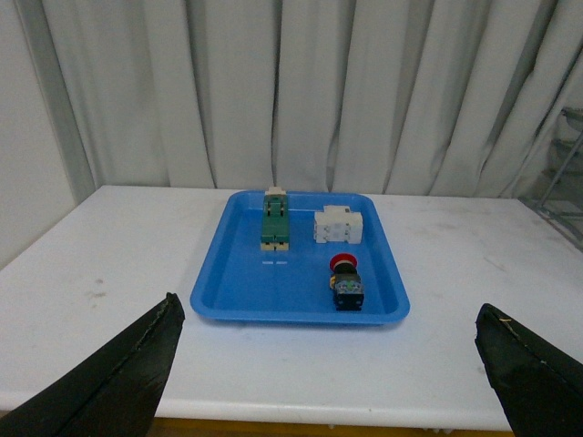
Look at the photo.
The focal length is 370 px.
The button at (346, 285), left of the hand or right of it?
right
How far forward until the jaws are level with the button at (346, 285)? I need it in cm. Number only.
28.0
